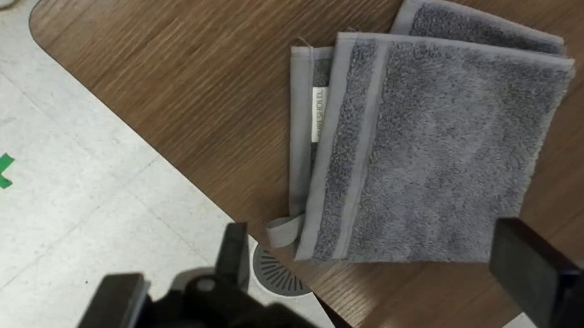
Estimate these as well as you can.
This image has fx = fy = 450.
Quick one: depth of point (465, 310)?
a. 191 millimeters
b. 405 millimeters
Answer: b. 405 millimeters
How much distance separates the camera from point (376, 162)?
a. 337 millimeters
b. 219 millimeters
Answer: a. 337 millimeters
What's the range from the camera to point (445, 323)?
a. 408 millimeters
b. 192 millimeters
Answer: a. 408 millimeters
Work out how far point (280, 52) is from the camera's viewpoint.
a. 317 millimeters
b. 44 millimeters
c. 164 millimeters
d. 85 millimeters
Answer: a. 317 millimeters
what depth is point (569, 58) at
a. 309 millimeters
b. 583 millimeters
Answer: a. 309 millimeters
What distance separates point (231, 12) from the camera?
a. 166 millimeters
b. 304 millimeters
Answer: b. 304 millimeters
